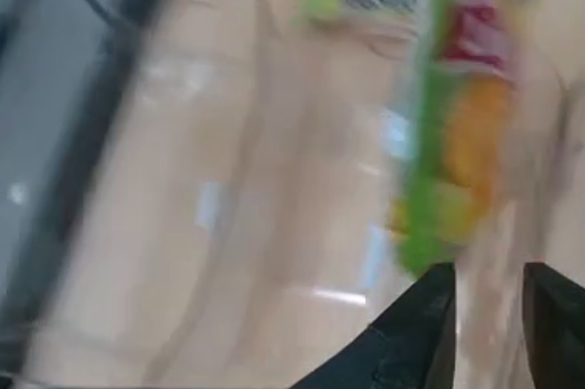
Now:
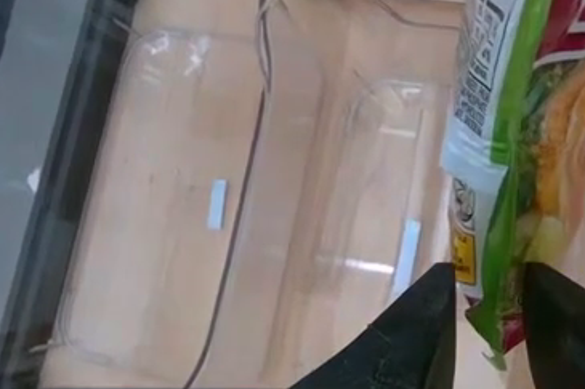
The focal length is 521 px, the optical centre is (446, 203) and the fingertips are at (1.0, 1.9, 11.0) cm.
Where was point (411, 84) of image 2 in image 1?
[385, 110]
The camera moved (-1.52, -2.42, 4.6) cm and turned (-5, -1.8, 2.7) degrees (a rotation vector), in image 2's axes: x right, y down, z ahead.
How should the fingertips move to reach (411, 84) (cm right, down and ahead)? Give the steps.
In image 1: (385, 110)
Lens distortion: small
Corrected for the turn = (385, 110) rotated by (5, 1.8, -2.7) degrees = (395, 65)
Shift in y = 65 − 84 = -19 px
Pixels from centre = 65 − 203 = -138 px
Depth = (focal length × move down − pixels from centre × move ahead) ÷ shift = (521 × (-2.42) − (-138) × 4.6) ÷ (-19) = (-1260.82 − (-634.8)) ÷ (-19) = -626.02 ÷ (-19) = 32.9 cm
Right of the camera = (x − centre x) × depth ÷ focal length = (411 − 446) × 32.9 ÷ 521 = -2.2 cm
Down from the camera = (y − centre y) × depth ÷ focal length = (84 − 203) × 32.9 ÷ 521 = -7.5 cm
From the fingertips = (right, down, depth) − fingertips = (-2.2, -7.5, 32.9) − (1.0, 1.9, 11.0) = (-3.2, -9.4, 21.9) cm
Would the fingertips close on that exact spot? no
